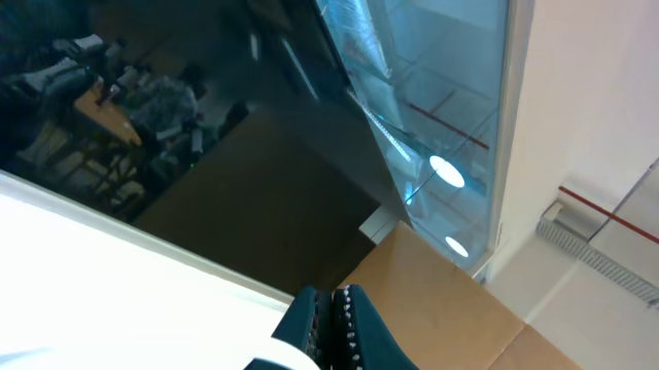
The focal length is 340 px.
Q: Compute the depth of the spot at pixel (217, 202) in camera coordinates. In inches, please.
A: 29.2 in
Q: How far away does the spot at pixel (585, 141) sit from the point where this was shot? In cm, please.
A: 202.0 cm
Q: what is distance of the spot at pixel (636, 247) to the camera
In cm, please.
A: 282.4 cm
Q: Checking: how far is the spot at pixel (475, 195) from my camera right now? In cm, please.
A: 212.1 cm
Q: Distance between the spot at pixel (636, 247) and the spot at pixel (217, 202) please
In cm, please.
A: 356.8 cm
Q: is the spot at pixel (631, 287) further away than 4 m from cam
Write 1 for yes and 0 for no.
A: 0
